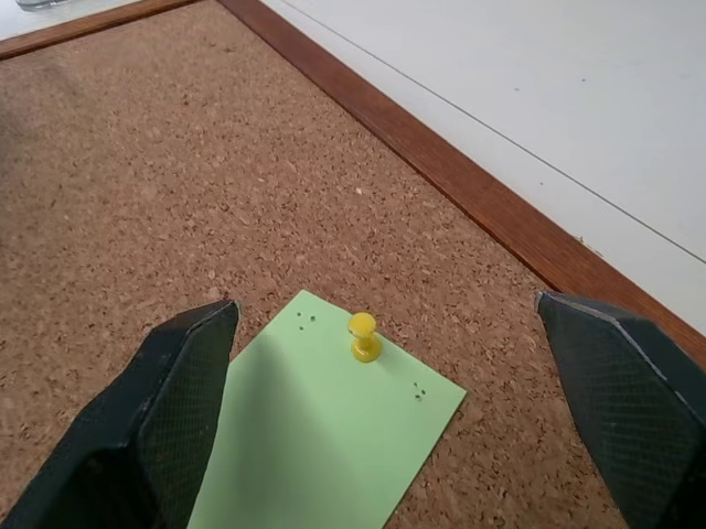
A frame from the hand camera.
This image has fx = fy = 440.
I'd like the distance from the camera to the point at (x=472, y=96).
From the viewpoint of this photo, the point at (x=472, y=96) is 194 mm away.

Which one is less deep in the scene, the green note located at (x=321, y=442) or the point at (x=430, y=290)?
For the green note located at (x=321, y=442) versus the point at (x=430, y=290), closer to the camera is the green note located at (x=321, y=442).

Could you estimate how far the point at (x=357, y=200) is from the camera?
The estimated depth of the point at (x=357, y=200) from the camera is 141 mm.

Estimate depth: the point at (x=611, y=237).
The image puts the point at (x=611, y=237) at a depth of 142 mm.

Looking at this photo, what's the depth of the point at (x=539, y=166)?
The distance from the camera to the point at (x=539, y=166) comes out to 165 mm.

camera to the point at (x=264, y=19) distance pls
The range from the camera to the point at (x=264, y=19) is 222 mm.

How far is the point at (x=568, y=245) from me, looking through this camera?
Along the camera's viewing axis, the point at (x=568, y=245) is 125 mm out.

